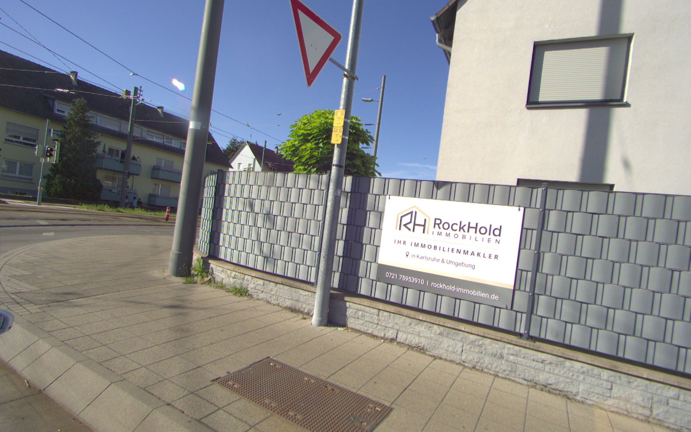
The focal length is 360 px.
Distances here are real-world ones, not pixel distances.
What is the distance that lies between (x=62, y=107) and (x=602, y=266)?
40.3 meters

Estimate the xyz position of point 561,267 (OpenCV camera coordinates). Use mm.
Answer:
(2035, 382, 3375)

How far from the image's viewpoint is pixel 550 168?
758 centimetres

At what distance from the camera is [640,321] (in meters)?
3.07

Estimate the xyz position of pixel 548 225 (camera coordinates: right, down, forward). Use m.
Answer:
(1.94, 0.00, 3.43)

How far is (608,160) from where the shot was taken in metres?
7.16

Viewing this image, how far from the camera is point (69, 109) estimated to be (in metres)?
31.5

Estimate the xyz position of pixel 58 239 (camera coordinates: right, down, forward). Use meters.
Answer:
(-7.81, 0.37, 9.63)

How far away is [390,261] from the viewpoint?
4.23 m

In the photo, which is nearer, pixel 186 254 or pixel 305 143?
pixel 186 254

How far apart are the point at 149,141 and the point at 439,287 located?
42031 millimetres

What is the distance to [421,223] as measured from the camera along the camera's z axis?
4073 millimetres

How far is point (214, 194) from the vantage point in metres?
6.24

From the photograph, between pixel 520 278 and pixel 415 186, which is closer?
pixel 520 278

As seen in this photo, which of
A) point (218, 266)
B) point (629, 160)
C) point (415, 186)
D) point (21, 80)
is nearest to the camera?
point (415, 186)

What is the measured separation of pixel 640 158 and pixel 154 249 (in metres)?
10.7

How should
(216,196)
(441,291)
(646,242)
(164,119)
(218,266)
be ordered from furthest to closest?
(164,119) → (216,196) → (218,266) → (441,291) → (646,242)

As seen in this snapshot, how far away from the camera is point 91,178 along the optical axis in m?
29.1

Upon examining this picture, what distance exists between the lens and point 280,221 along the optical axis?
5.05m

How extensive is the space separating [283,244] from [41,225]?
11566 mm

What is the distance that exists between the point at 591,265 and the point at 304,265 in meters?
3.21

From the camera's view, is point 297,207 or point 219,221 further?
point 219,221

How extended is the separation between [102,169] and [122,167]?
1751 mm
